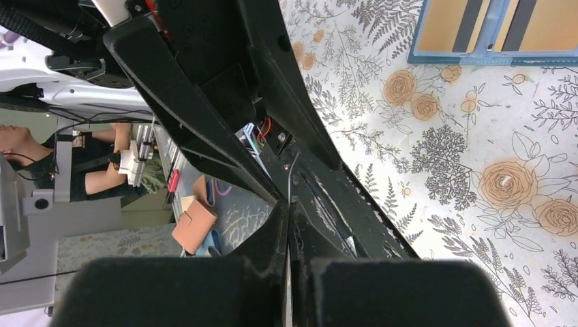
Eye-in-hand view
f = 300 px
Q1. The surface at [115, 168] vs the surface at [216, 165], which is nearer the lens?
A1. the surface at [216, 165]

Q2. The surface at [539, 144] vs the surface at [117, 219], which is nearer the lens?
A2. the surface at [539, 144]

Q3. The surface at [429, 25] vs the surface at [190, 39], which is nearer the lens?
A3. the surface at [190, 39]

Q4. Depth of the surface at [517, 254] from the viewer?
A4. 23.6 centimeters

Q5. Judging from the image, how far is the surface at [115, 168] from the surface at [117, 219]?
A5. 115.8 centimeters

